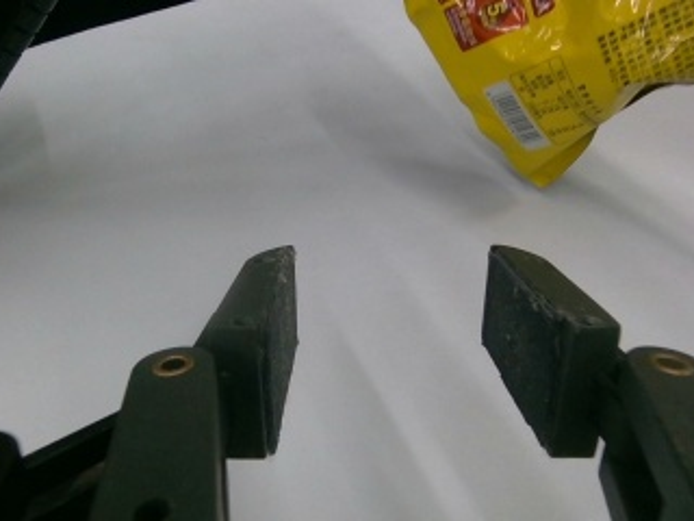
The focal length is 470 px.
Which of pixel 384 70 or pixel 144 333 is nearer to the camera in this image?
pixel 144 333

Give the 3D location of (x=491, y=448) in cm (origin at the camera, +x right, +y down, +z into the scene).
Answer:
(4.8, 6.2, 15.4)

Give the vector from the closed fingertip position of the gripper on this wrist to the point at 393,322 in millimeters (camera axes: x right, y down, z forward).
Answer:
(8, 18, 73)

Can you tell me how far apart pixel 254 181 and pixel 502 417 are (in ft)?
0.518

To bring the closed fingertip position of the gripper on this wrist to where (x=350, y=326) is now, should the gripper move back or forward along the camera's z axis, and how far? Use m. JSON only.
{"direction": "forward", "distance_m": 0.073}

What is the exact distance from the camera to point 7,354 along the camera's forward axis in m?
0.190

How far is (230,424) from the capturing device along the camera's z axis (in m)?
0.073

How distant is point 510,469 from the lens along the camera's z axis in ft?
0.491

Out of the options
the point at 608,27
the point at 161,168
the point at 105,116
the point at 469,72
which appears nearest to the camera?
the point at 608,27

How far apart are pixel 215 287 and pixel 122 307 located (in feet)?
0.129

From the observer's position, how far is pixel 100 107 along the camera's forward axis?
284mm

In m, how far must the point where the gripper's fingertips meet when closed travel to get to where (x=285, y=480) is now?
0.083

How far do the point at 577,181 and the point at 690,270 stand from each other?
0.062 meters

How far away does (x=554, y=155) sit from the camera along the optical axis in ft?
0.665

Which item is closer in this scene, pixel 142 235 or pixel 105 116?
pixel 142 235

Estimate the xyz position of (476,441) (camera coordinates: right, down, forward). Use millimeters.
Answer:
(43, 60, 156)

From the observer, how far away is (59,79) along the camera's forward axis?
0.306 meters

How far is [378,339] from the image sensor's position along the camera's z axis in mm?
181

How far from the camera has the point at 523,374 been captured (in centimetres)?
8.4

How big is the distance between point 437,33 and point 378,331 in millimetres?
120

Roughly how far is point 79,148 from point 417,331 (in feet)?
0.700

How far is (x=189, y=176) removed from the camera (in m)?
0.244

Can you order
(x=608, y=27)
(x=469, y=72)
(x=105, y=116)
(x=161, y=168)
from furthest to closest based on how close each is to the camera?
1. (x=105, y=116)
2. (x=161, y=168)
3. (x=469, y=72)
4. (x=608, y=27)

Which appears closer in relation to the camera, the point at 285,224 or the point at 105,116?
the point at 285,224

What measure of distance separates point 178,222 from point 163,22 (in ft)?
0.656

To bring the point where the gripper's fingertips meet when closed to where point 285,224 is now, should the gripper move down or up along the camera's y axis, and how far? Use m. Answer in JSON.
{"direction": "up", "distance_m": 0.023}

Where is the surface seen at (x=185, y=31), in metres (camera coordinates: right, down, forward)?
(-0.114, -0.162, 0.332)
